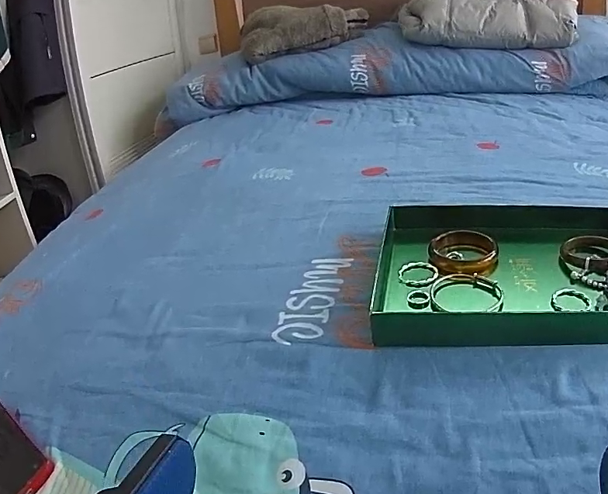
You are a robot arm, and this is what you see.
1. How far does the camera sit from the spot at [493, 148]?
0.845 metres
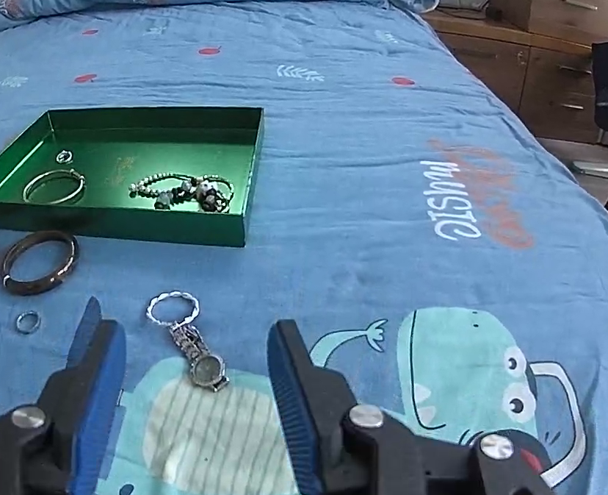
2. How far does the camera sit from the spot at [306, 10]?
1.152 metres
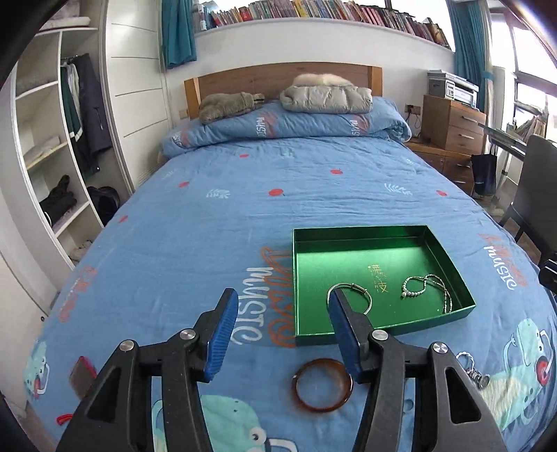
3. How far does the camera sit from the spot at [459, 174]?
1.312 metres
